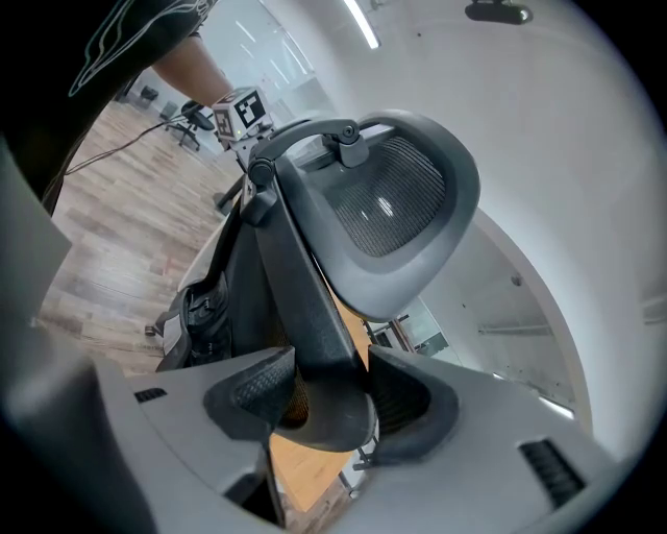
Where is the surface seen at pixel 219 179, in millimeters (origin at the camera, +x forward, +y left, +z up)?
(2062, 1882, 1456)

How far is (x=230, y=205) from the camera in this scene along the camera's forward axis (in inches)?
76.50

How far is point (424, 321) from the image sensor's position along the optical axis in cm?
608.3

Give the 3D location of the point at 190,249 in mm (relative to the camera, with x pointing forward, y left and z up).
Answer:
(1090, 1250, 160)

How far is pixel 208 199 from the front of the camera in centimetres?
162.3

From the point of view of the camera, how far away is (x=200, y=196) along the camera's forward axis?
1513mm

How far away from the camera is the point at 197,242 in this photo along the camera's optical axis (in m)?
1.198

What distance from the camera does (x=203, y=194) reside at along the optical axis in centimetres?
158.3

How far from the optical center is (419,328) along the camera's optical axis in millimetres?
6090

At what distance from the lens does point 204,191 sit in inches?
63.89

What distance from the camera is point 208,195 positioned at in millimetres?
1668

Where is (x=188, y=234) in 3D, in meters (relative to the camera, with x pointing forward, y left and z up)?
(1.137, 1.349, 0.315)
